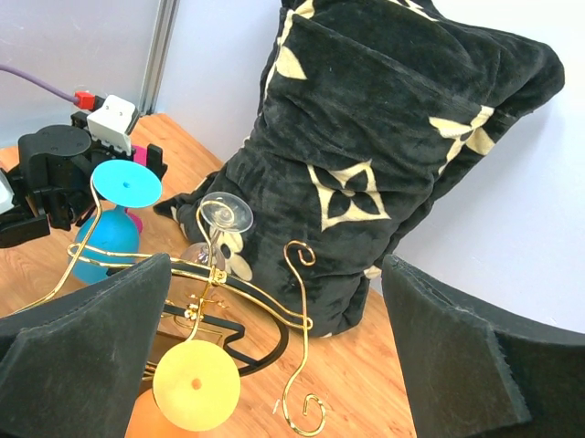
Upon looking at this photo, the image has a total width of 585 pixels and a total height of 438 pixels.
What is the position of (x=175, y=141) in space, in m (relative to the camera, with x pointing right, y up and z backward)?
(-0.307, 0.202, -0.957)

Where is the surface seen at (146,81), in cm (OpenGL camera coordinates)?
(-39.3, 37.1, -97.0)

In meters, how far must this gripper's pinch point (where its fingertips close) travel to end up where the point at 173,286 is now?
0.265

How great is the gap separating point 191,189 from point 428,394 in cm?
81.6

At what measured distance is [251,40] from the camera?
800 millimetres

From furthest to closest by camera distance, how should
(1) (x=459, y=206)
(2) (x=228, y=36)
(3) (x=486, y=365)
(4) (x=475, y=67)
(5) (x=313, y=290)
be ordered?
(2) (x=228, y=36), (1) (x=459, y=206), (5) (x=313, y=290), (4) (x=475, y=67), (3) (x=486, y=365)

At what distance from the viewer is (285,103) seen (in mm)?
536

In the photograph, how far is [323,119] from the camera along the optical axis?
500mm

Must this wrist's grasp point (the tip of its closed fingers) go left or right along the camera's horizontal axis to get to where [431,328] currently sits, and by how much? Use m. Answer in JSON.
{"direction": "right", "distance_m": 0.046}

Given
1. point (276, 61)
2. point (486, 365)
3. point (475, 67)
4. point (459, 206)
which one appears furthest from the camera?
point (459, 206)

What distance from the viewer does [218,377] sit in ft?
1.014

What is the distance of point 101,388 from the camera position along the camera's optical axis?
0.096m

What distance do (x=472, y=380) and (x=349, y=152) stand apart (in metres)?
0.442

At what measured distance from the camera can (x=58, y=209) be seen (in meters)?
0.444

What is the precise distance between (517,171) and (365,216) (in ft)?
1.056

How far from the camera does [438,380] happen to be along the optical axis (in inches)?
3.72

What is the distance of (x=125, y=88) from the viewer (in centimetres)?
93.0

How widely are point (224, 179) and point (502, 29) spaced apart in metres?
0.524

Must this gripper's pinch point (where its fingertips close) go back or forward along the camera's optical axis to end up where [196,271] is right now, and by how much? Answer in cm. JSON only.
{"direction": "forward", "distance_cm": 20.8}

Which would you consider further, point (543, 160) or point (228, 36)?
point (228, 36)

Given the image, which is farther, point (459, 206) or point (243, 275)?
point (459, 206)

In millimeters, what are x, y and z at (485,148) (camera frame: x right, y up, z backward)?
(304, 106, -547)

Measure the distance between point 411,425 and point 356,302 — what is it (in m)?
0.257

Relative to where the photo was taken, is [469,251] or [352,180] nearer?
[352,180]

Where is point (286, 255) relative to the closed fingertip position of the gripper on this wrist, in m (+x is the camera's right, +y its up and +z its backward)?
(0.001, -0.043, -0.431)

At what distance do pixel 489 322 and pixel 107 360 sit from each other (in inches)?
3.91

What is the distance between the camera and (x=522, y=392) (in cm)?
6.1
